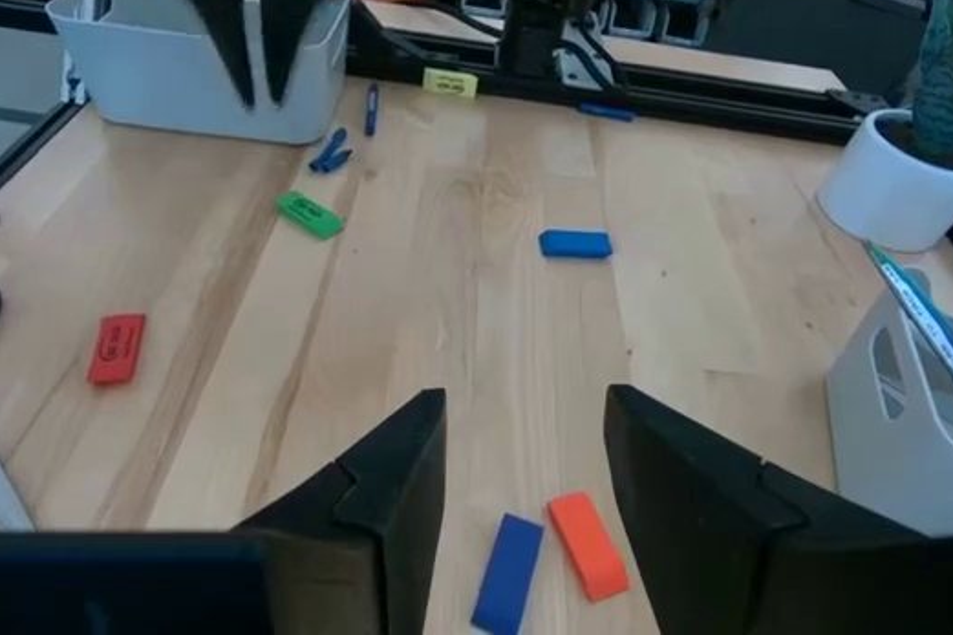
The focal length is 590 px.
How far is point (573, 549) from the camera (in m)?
0.27
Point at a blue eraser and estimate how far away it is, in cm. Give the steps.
Position in the image: (498, 610)
Opposite edges: (487, 570), (529, 582)
Apparent span = sqrt((529 - 487)^2 + (582 - 570)^2) = 44 px
Actual span: about 1.9 cm
Depth = focal length * actual span / apparent span = 590 * 1.9 / 44 = 25.5 cm
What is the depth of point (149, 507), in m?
0.26
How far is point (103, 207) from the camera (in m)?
0.39
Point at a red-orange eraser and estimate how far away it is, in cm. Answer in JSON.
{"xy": [597, 560], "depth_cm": 26.4}
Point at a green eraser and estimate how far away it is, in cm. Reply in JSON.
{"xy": [300, 207], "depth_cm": 41.2}
